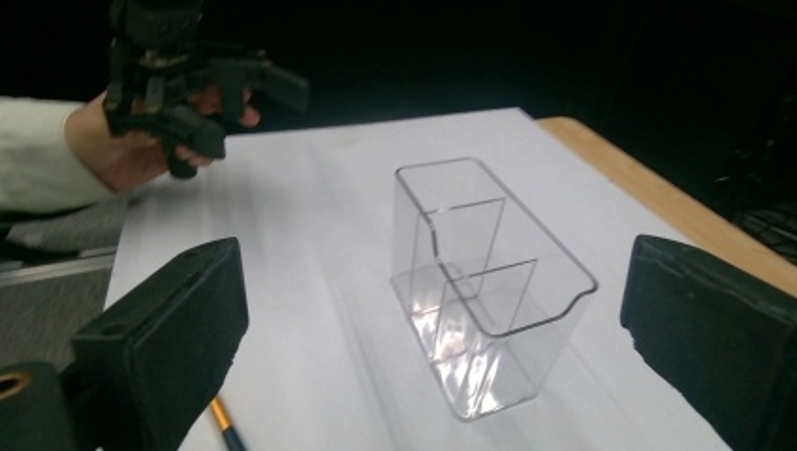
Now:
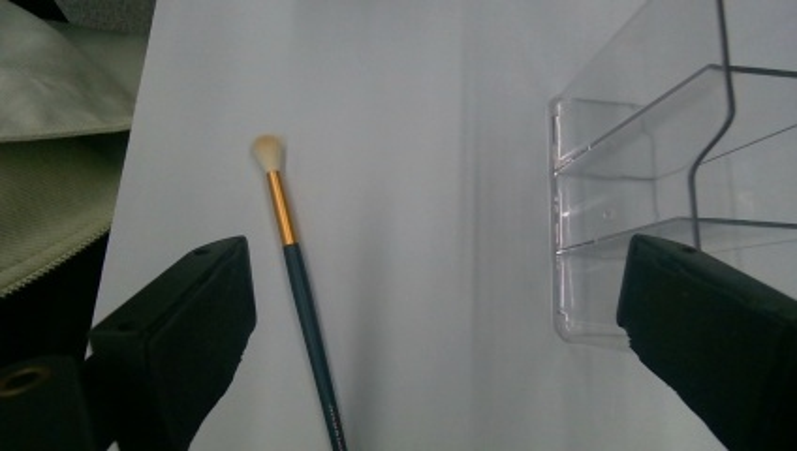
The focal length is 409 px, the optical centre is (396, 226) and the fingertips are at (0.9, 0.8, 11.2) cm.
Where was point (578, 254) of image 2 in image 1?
[448, 359]
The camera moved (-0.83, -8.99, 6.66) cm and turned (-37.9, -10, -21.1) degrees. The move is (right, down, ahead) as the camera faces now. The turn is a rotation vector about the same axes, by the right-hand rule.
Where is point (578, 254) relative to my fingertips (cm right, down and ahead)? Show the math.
Same point in image 1: (448, 359)
Lens distortion: small
Without the rotation = (448, 359) rotated by (37.9, 10, 21.1) degrees = (522, 108)
Parallax in y = 108 − 254 = -146 px
Pixels from centre = 108 − 226 = -118 px
Depth = (focal length × move down − pixels from centre × move ahead) ÷ parallax = (409 × (-8.99) − (-118) × 6.66) ÷ (-146) = (-3676.91 − (-785.88)) ÷ (-146) = -2891.03 ÷ (-146) = 19.8 cm
Right of the camera = (x − centre x) × depth ÷ focal length = (578 − 396) × 19.8 ÷ 409 = 8.8 cm
Down from the camera = (y − centre y) × depth ÷ focal length = (254 − 226) × 19.8 ÷ 409 = 1.4 cm
Offset = (right, down, depth) − fingertips = (8.8, 1.4, 19.8) − (0.9, 0.8, 11.2) = (7.9, 0.6, 8.6) cm
Between the fingers? no
